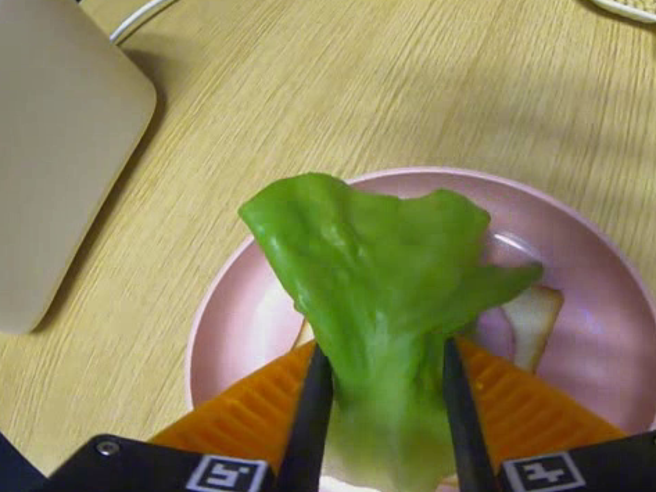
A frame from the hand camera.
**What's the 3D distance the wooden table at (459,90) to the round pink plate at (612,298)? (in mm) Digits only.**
159

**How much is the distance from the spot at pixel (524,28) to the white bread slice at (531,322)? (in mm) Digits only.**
212

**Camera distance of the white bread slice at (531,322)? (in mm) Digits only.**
172

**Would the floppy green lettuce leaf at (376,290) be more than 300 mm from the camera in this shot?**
No

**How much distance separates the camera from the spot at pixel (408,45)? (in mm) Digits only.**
261

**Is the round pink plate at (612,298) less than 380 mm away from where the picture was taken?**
Yes

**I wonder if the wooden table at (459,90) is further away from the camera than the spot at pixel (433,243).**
Yes

